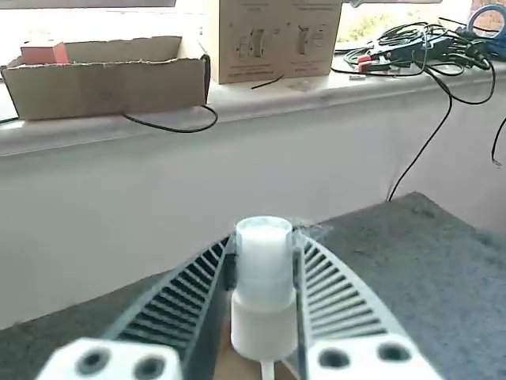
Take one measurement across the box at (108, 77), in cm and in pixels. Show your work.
Real span ≈ 18.2 cm
Edges: (6, 85), (205, 70)
Span in the image = √((205 - 6)² + (85 - 70)²) = 200 px
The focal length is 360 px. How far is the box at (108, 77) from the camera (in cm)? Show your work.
Distance from the camera = focal length · real span / span in the image = 360 · 18.2 / 200 = 32.8 cm
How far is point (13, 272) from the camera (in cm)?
43.0
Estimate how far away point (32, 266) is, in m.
0.438
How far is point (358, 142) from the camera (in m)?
0.612
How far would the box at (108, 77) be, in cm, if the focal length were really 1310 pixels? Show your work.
Distance from the camera = focal length · real span / span in the image = 1310 · 18.2 / 200 = 119.2 cm
